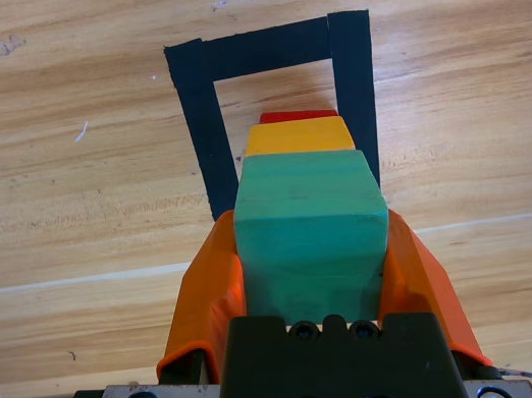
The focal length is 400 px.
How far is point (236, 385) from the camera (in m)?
0.071
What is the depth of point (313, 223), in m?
0.117
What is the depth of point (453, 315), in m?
0.099
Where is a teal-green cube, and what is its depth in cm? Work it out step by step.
Position in the image: (311, 210)
Edges: (236, 241), (387, 233)
Size in the image = sqrt((387 - 236)^2 + (241 - 233)^2) = 151 px
True size ≈ 4.5 cm
Distance = focal length * true size / size in the image = 400 * 4.5 / 151 = 11.9 cm
